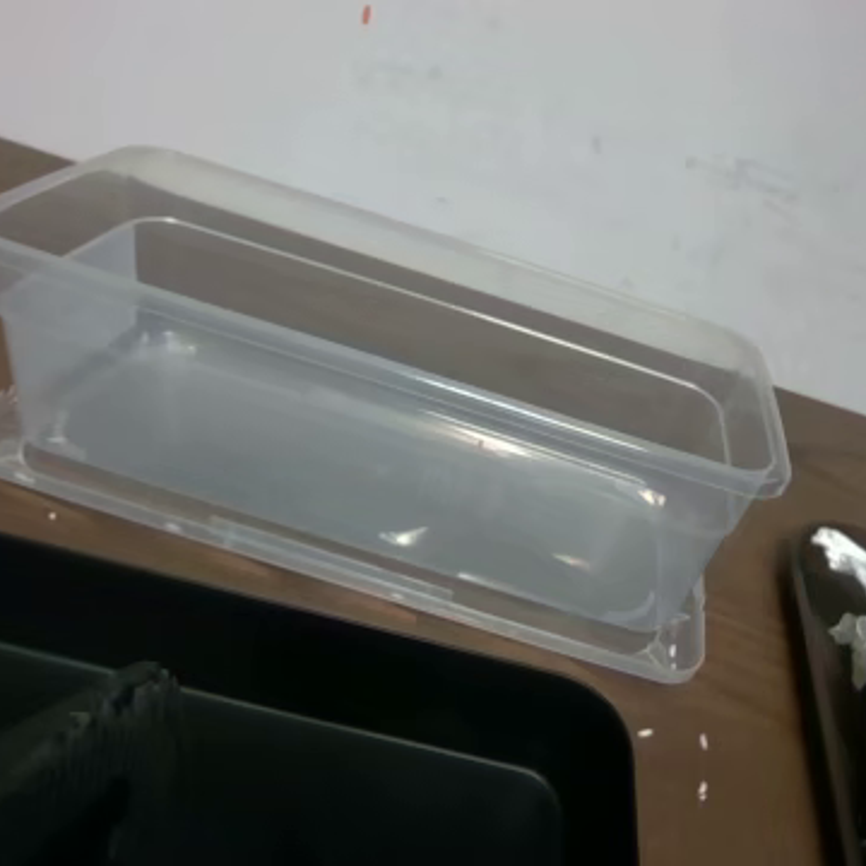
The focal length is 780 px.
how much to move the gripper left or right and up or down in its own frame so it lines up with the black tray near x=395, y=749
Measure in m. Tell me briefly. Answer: You'd move 0.048 m to the left and 0.140 m down.
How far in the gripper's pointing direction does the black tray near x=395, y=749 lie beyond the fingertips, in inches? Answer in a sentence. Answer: The approach-axis offset between the TCP and the black tray near x=395, y=749 is 4.7 in.
